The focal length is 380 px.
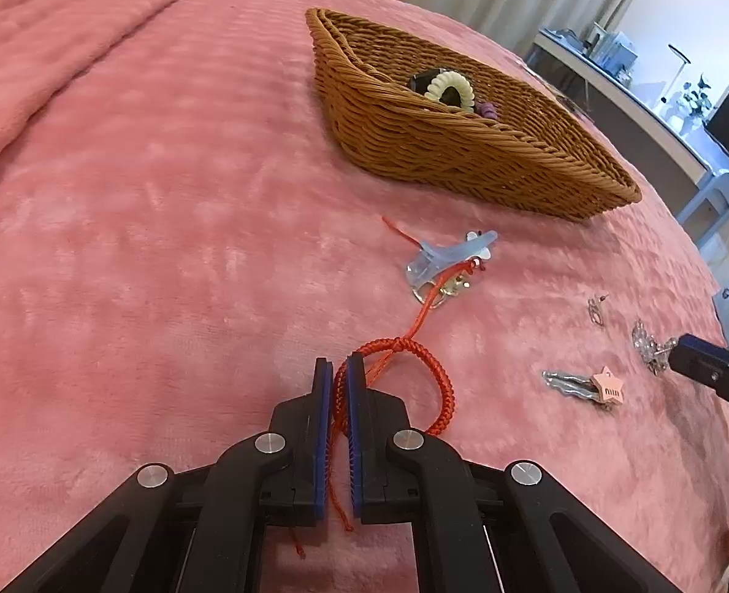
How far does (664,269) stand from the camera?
0.359 metres

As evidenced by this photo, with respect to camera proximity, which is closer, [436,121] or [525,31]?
[436,121]

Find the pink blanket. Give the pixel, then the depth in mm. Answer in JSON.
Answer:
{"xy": [65, 237], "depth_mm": 109}

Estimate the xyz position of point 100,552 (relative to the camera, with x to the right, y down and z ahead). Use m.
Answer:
(-0.044, 0.045, 0.041)

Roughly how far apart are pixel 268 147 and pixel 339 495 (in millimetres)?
171

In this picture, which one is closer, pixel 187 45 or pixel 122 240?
pixel 122 240

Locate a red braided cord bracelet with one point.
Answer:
(412,360)

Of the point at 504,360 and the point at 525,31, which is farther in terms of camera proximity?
the point at 525,31

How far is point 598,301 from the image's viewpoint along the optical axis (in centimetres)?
23.0

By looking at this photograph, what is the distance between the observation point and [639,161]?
143.1 centimetres

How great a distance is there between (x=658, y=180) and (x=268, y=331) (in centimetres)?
194.6

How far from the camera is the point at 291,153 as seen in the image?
193mm

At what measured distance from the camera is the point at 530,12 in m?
1.589

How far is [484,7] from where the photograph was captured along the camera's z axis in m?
1.578

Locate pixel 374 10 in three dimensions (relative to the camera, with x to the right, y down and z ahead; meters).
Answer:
(0.033, -0.633, 0.665)

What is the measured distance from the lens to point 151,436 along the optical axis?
88 mm

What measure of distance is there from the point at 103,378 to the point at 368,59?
30.9cm

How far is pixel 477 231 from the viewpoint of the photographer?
0.714 ft

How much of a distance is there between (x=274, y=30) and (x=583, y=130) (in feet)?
1.141
